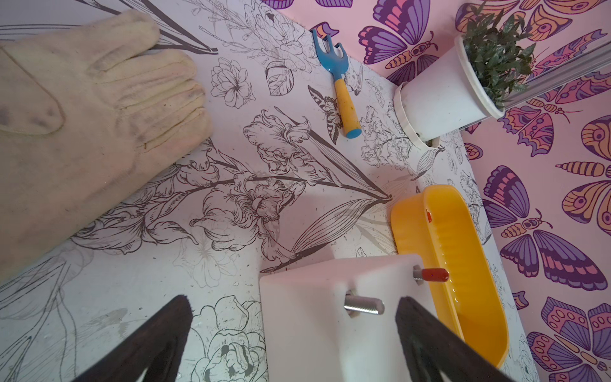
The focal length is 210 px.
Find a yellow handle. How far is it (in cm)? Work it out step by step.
Location: (344, 101)
Endpoints: (341, 78), (353, 137)
Apparent size = √((353 - 341)² + (137 - 78)²) = 60 px
Actual size ≈ 10.6 cm
Depth = focal length × actual size / apparent size = 210 × 10.6 / 60 = 37.1 cm
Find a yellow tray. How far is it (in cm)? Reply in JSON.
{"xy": [444, 239], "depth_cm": 41.2}
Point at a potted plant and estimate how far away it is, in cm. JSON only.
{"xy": [459, 92], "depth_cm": 38.8}
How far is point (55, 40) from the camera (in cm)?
17.0
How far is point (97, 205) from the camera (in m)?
0.158
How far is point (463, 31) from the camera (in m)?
0.450
